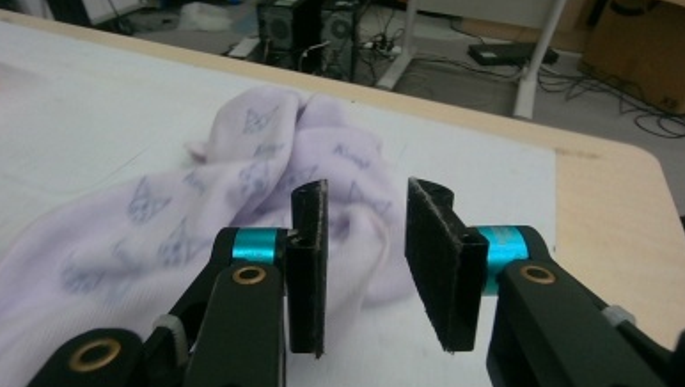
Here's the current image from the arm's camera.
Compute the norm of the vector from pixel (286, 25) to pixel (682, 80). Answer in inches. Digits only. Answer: 64.0
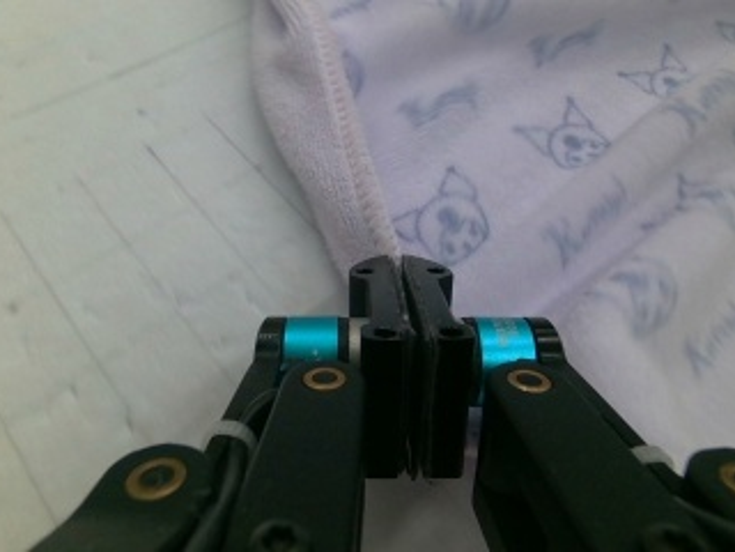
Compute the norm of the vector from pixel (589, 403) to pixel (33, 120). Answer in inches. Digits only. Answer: 5.9
